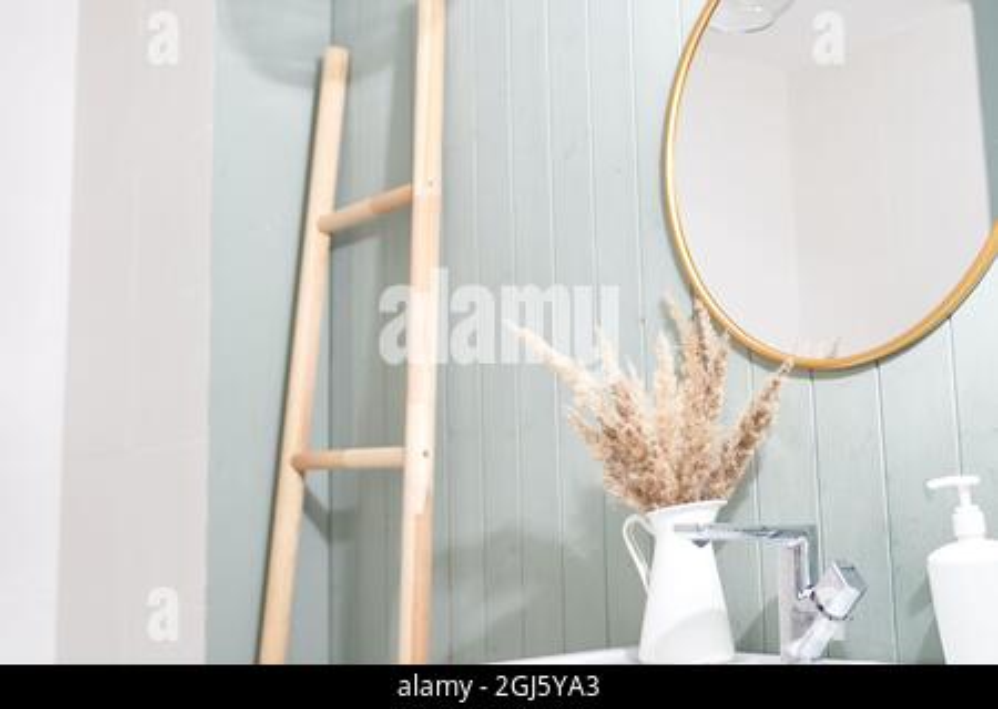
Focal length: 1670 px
- the white ceramic pitcher depth estimate: 186 cm
- the soap bottle cap depth estimate: 169 cm
- the dried pampas grass depth estimate: 188 cm
- the chrome faucet depth estimate: 179 cm
